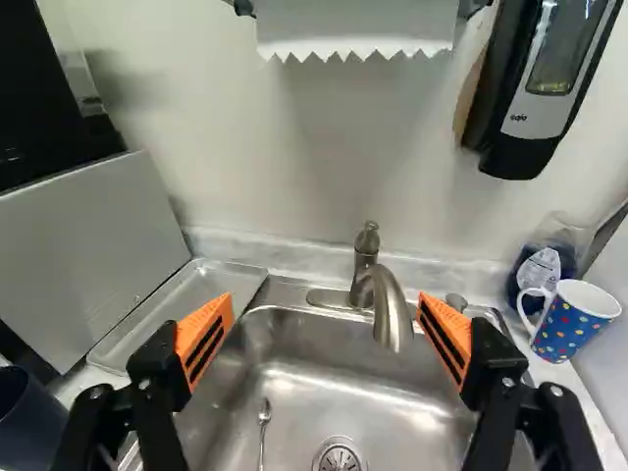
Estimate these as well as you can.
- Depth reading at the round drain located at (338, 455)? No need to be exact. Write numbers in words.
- nineteen inches
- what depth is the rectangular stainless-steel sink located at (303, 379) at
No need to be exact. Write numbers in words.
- twenty-four inches
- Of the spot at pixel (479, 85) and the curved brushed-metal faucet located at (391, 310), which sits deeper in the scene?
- the spot at pixel (479, 85)
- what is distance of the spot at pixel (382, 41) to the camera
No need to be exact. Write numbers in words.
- nine inches
